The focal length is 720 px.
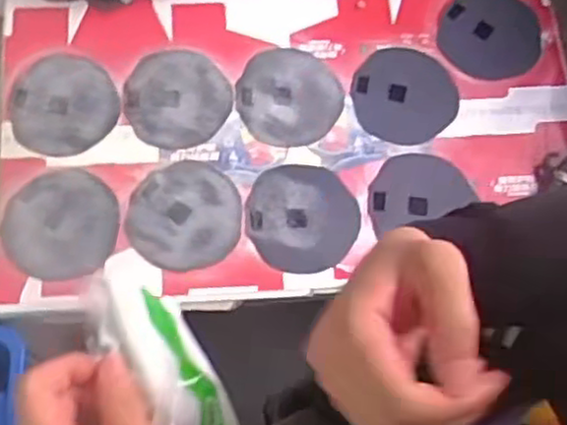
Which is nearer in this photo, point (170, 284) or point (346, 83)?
point (170, 284)

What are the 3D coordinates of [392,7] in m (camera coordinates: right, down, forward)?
(0.166, -0.315, 1.125)

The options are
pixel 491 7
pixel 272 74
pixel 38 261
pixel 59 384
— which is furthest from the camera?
pixel 491 7

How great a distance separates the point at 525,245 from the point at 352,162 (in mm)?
532

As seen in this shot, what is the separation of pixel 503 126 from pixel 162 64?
499 millimetres

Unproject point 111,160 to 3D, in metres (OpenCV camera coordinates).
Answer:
(-0.234, -0.070, 0.964)

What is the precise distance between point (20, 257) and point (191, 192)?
237 millimetres

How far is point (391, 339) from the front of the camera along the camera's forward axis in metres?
0.332

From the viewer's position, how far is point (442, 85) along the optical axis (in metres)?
1.077

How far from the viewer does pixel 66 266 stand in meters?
0.896

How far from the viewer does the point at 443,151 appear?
1.029 metres

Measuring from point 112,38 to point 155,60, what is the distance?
0.293 ft

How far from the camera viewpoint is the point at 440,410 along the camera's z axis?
327 millimetres

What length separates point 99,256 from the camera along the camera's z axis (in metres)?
0.891

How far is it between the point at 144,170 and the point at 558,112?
0.602 meters

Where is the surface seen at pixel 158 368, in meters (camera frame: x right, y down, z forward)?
(-0.075, 0.094, 0.424)

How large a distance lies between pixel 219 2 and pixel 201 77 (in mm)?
136

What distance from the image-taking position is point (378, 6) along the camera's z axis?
111.5cm

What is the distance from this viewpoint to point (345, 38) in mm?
1083

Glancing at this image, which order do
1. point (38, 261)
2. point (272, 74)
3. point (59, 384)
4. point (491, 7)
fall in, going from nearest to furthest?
point (59, 384)
point (38, 261)
point (272, 74)
point (491, 7)

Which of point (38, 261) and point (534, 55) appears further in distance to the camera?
point (534, 55)

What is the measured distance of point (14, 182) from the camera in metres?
0.931

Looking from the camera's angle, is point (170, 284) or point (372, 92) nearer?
point (170, 284)
